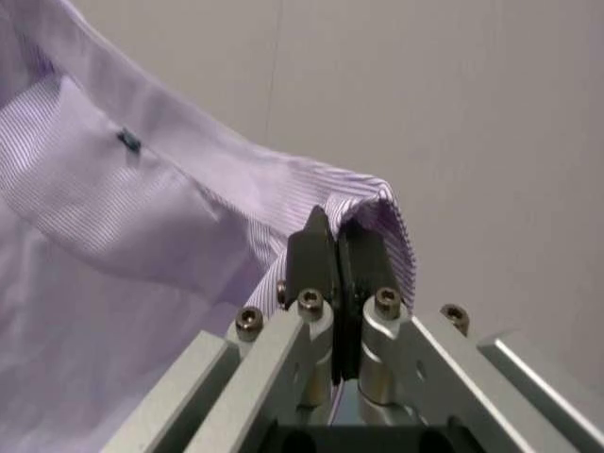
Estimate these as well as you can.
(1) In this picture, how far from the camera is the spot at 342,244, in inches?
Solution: around 4.8 in
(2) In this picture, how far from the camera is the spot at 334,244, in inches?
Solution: around 4.9 in
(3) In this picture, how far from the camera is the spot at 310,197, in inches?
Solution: around 6.2 in
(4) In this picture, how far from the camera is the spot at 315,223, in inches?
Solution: around 5.2 in
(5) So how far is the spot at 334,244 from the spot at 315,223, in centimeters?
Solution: around 1.2 cm
